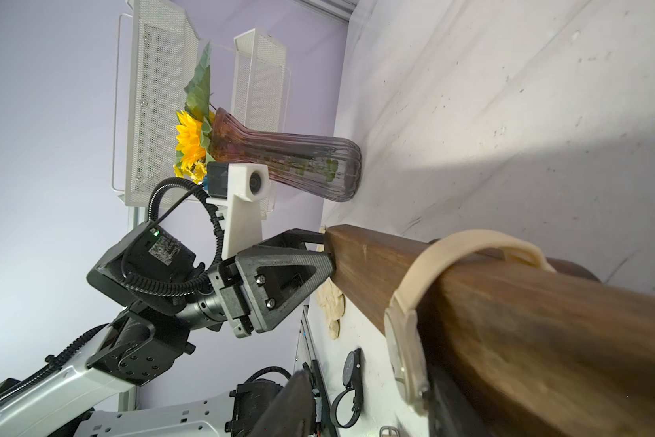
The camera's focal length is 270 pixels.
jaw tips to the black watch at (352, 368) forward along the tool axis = 0.170 m.
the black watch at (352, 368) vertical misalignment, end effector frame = Down: 0.211 m.
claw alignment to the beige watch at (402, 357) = Right: 0.011 m, then up: 0.014 m.
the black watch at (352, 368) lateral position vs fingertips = Left: 0.021 m.
